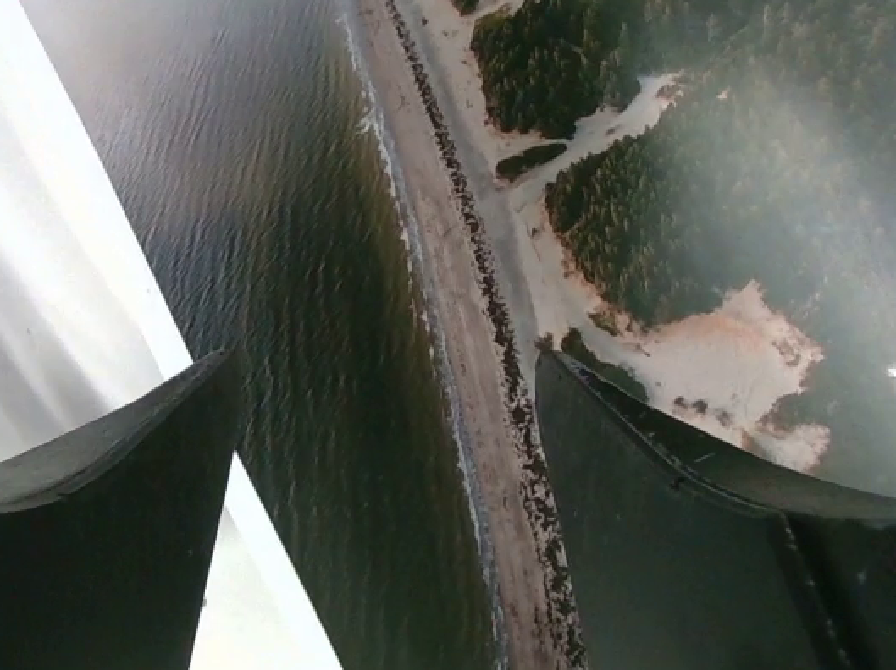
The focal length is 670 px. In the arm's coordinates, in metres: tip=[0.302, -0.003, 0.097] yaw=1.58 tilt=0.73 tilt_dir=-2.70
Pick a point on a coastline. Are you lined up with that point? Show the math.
Coastline: at (527, 579)
Going straight down, the gripper lands at: (475, 288)
Error right in the image ≈ 0.021 m
Error up in the image ≈ -0.112 m
Image right, in the arm's axes = (cos(yaw), sin(yaw)) = (cos(1.58), sin(1.58)) = (-0.009, 1.000)
Image up, in the arm's axes = (-sin(yaw), cos(yaw)) = (-1.000, -0.009)
Move = error right * image right + error up * image up = 0.021 * (-0.009, 1.000) + (-0.112) * (-1.000, -0.009) = (0.112, 0.022) m
Goal = tip + move = (0.302, -0.003) + (0.112, 0.022) = (0.414, 0.019) m
Length of the move = sqrt(0.112^2 + 0.022^2) = 0.114 m
Lined up (within 0.02 m)? 0.114 >= 0.02, so no
